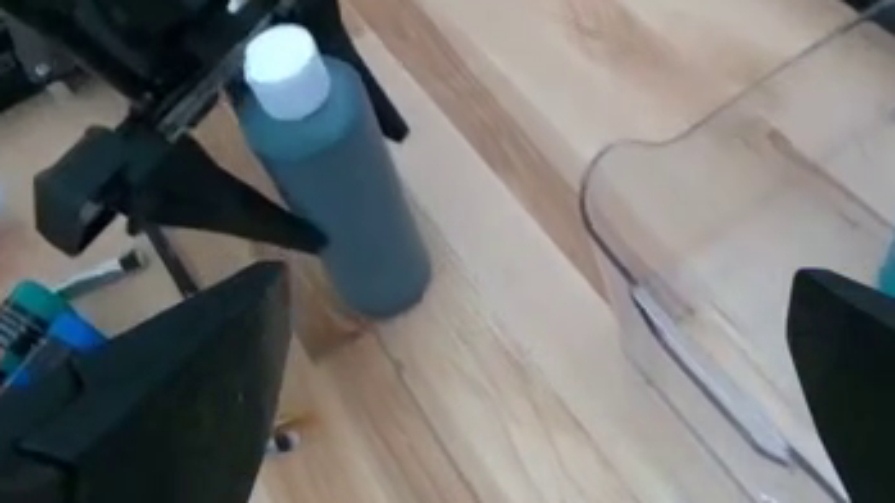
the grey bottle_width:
4.5 cm
